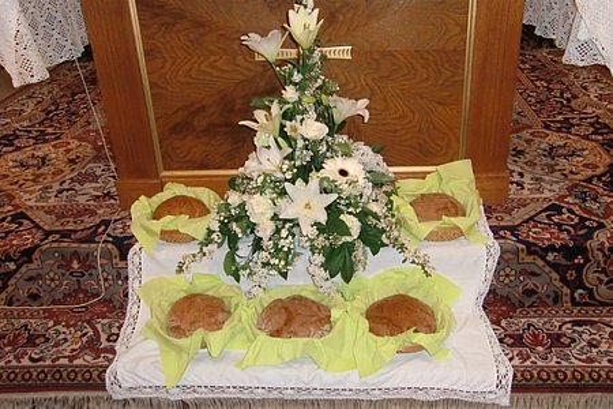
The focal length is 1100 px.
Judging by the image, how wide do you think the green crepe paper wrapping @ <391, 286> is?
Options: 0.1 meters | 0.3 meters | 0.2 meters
0.3 meters

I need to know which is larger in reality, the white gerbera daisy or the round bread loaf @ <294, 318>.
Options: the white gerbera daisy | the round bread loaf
the round bread loaf

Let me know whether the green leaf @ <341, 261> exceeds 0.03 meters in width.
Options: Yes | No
Yes

